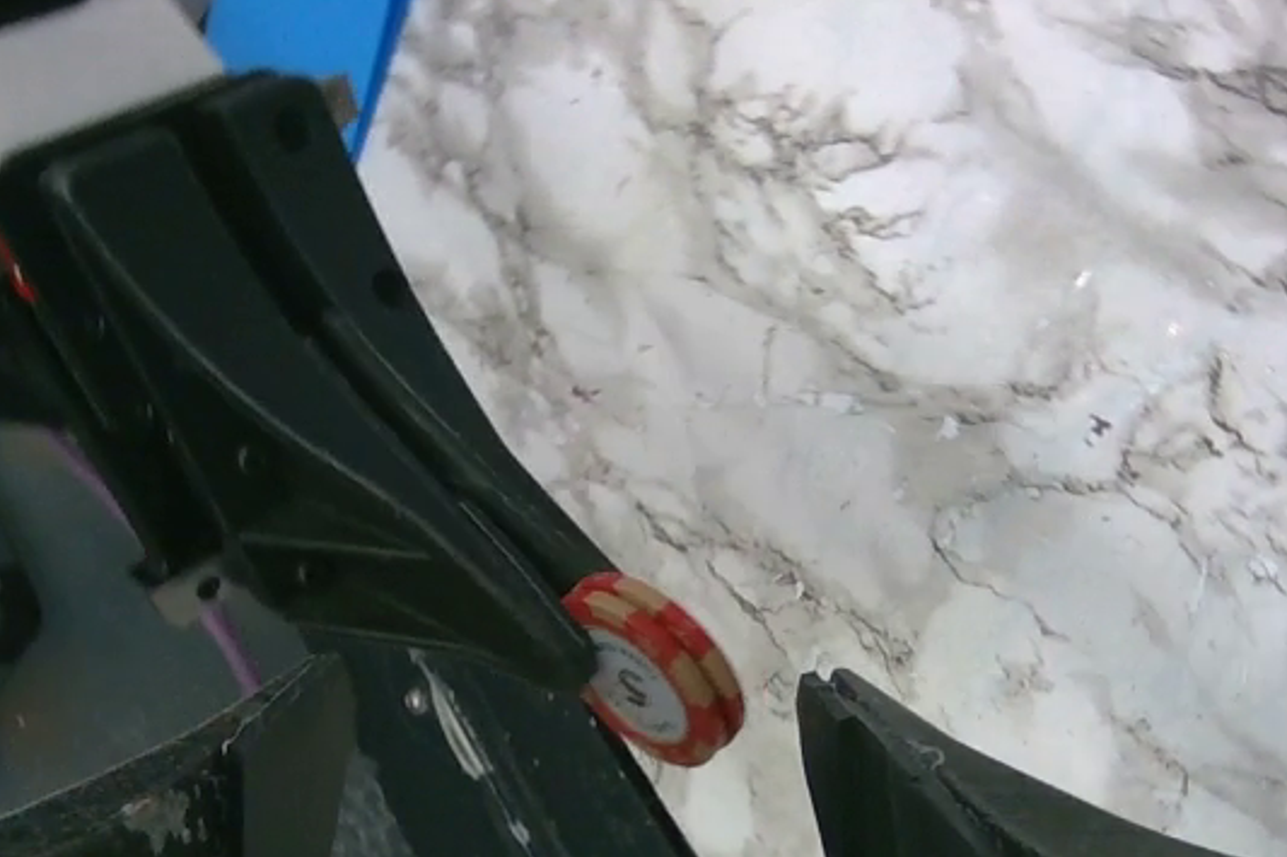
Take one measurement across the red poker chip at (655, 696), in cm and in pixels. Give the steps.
True span ≈ 4.0 cm
Edges: (563, 599), (711, 755)
Span in the image = √((711 - 563)² + (755 - 599)²) = 215 px
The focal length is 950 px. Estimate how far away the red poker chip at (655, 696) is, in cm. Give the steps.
Depth = focal length × true span / span in the image = 950 × 4.0 / 215 = 17.7 cm
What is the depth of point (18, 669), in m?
0.655
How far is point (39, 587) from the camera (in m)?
0.644
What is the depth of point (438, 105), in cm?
45.7
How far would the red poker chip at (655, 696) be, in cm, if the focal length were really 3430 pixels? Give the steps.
Depth = focal length × true span / span in the image = 3430 × 4.0 / 215 = 63.8 cm
